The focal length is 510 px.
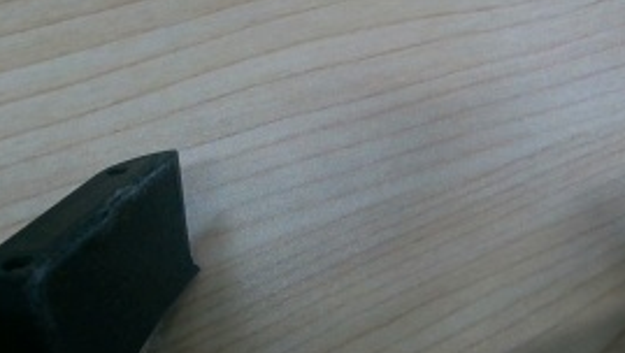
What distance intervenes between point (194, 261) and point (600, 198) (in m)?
0.082

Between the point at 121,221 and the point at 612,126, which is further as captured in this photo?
the point at 612,126

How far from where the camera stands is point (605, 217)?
0.313 feet

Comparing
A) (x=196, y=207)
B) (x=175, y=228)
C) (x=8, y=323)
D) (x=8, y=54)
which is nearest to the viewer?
(x=8, y=323)

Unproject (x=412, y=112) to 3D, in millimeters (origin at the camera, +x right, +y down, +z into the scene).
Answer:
(22, -14, 109)

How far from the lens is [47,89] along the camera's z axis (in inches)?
4.80

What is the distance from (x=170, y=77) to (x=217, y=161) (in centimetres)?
2.5

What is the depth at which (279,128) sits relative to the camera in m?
0.111

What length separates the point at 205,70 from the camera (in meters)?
0.120

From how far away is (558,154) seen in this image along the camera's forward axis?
0.102m

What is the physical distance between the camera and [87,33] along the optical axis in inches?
5.02

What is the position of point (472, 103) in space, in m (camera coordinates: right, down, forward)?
(0.036, -0.016, 0.109)

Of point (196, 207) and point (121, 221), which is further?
point (196, 207)

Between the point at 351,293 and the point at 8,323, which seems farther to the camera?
the point at 351,293

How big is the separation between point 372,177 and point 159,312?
0.047m

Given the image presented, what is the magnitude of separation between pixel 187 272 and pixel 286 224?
21 millimetres

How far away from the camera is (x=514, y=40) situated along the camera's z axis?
0.114 m

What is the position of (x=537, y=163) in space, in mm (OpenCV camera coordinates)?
(48, -3, 102)

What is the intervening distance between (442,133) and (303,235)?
37mm

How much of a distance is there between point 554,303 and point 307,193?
2.05 inches

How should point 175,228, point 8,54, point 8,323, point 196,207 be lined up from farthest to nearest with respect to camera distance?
point 8,54
point 196,207
point 175,228
point 8,323

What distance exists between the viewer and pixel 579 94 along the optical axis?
0.107 m

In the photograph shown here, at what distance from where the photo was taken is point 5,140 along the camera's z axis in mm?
118
